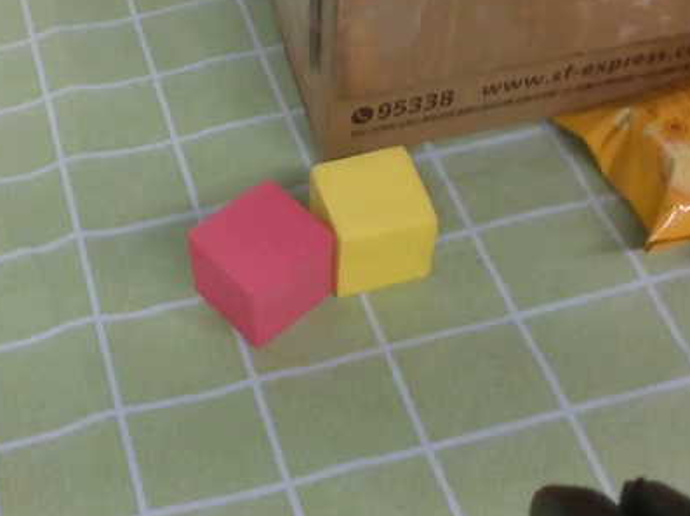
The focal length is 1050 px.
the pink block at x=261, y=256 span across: 52 mm.
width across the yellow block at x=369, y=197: 37 mm.
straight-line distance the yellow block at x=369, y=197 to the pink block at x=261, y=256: 47 mm.
